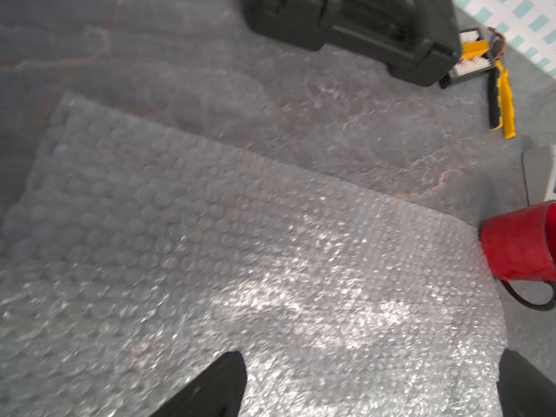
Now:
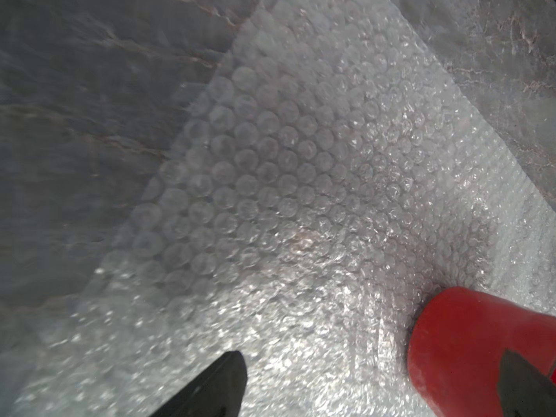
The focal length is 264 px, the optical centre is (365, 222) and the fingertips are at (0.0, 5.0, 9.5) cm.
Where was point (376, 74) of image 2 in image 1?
[168, 185]
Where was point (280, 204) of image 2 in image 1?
[99, 328]
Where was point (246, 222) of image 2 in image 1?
[66, 358]
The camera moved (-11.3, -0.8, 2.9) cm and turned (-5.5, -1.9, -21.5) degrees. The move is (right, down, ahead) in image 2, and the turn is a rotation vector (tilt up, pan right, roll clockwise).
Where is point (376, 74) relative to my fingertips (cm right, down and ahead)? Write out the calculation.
Same point in image 1: (168, 185)
Lens distortion: small
Corrected for the turn = (168, 185) rotated by (5.5, 1.9, 21.5) degrees = (207, 91)
Disparity in x = 207 - 376 = -169 px
Pixels from centre = 207 - 365 = -158 px
Depth = (focal length * move right - pixels from centre * move ahead) / disparity = (264 * (-11.3) - (-158) * 2.9) / (-169) = (-2983.2 - (-458.2)) / (-169) = -2525 / (-169) = 14.9 cm
Right of the camera: about 0.6 cm
Down from the camera: about -7.8 cm
Offset = (right, down, depth) - fingertips = (0.6, -7.8, 14.9) - (0.0, 5.0, 9.5) = (0.6, -12.8, 5.4) cm
Between the fingers? no
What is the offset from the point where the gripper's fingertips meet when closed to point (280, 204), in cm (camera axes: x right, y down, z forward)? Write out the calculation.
Same point in image 1: (99, 328)
Lens distortion: small
Corrected for the turn = (99, 328) rotated by (5.5, 1.9, 21.5) degrees = (105, 200)
Disparity in x = 105 - 280 = -175 px
Pixels from centre = 105 - 365 = -260 px
Depth = (focal length * move right - pixels from centre * move ahead) / disparity = (264 * (-11.3) - (-260) * 2.9) / (-175) = (-2983.2 - (-754)) / (-175) = -2229.2 / (-175) = 12.7 cm
Right of the camera = (x - centre x) * depth / focal length = (280 - 365) * 12.7 / 264 = -4.1 cm
Down from the camera = (y - centre y) * depth / focal length = (204 - 222) * 12.7 / 264 = -0.9 cm
Offset = (right, down, depth) - fingertips = (-4.1, -0.9, 12.7) - (0.0, 5.0, 9.5) = (-4.1, -5.9, 3.2) cm
Between the fingers? no
